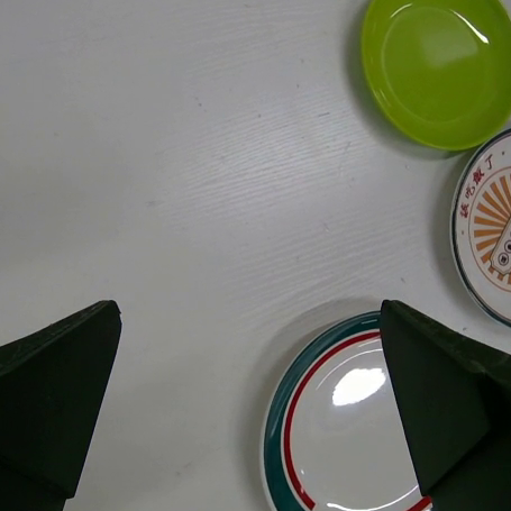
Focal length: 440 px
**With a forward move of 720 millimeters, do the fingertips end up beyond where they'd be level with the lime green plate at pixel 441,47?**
Yes.

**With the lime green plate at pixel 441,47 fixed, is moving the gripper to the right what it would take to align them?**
Yes.

